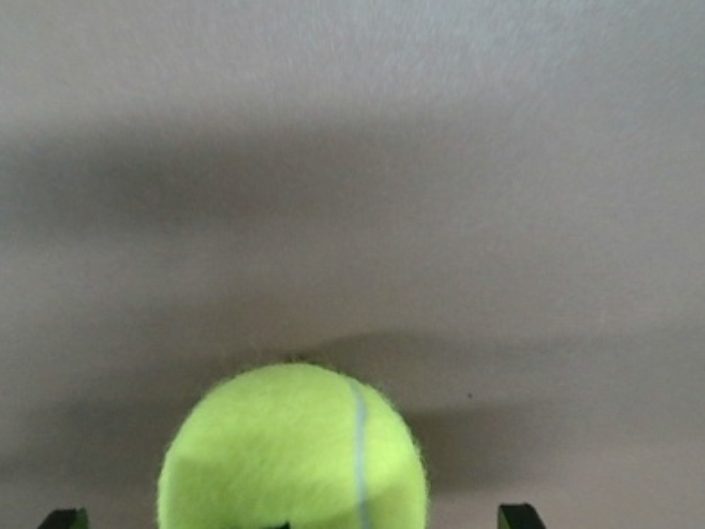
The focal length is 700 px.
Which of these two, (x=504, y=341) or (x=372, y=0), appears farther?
(x=504, y=341)

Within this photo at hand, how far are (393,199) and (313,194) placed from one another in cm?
2.2

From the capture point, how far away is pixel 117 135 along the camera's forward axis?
18.5 cm

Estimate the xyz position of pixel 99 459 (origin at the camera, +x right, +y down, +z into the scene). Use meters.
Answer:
(-0.078, 0.060, 0.210)

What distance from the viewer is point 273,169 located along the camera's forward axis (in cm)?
18.8

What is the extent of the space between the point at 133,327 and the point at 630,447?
0.502 ft

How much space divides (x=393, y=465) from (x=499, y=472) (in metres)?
0.058

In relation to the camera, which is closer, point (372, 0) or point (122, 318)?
point (372, 0)

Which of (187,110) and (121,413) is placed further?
(121,413)

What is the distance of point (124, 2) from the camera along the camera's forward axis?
0.580 ft

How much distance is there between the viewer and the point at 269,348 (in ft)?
0.663

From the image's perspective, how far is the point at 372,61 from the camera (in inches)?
7.15

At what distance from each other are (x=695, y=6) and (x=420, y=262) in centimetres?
9.7

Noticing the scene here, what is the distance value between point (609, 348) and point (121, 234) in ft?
0.471

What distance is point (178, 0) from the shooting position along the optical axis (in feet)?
0.581

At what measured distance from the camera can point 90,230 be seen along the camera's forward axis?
0.629ft

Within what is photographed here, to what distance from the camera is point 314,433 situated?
165 millimetres

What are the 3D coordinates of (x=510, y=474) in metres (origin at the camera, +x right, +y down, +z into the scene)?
(0.048, 0.065, 0.213)

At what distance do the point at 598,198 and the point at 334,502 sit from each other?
4.23 inches

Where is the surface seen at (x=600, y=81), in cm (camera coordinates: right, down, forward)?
(6.5, -4.8, 18.4)

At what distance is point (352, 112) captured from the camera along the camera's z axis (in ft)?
0.606
